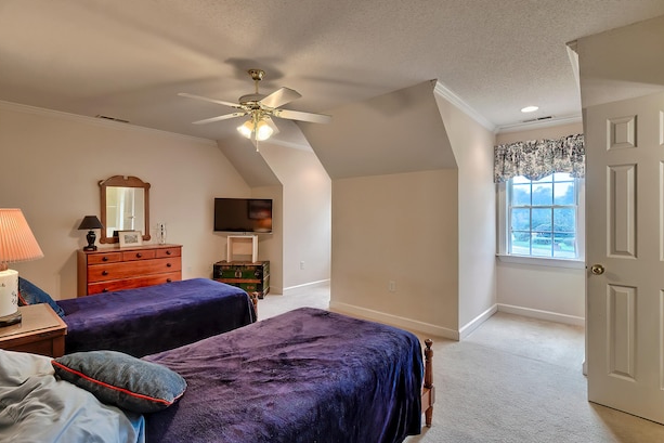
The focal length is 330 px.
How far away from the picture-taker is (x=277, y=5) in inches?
71.5

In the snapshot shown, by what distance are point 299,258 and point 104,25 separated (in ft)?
13.5

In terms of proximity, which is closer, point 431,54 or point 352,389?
point 352,389

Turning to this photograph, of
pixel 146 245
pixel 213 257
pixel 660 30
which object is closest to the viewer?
pixel 660 30

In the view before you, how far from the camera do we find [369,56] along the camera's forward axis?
2.39 meters

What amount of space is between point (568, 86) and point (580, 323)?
2.71 m

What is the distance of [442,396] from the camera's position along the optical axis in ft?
7.79

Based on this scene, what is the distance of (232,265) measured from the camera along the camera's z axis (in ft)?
16.7

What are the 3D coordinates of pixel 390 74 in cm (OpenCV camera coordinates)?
(48, -120, 268)

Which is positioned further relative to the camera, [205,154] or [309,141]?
[205,154]

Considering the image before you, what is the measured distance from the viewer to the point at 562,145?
12.6 feet

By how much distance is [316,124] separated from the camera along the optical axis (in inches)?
150

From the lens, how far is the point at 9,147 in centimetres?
350

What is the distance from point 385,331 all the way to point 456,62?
2.03 metres

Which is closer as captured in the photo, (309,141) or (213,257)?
(309,141)

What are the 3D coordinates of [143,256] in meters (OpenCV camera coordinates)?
(-2.35, 0.43, 4.07)

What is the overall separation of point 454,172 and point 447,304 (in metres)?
1.42

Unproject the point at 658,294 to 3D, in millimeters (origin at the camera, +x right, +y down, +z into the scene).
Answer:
(2009, 449, 2026)

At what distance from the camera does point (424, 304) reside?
3.72m

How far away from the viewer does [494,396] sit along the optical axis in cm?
237

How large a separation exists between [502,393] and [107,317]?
292cm

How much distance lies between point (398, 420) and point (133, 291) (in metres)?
2.52

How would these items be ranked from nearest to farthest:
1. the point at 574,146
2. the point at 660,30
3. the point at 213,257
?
the point at 660,30, the point at 574,146, the point at 213,257
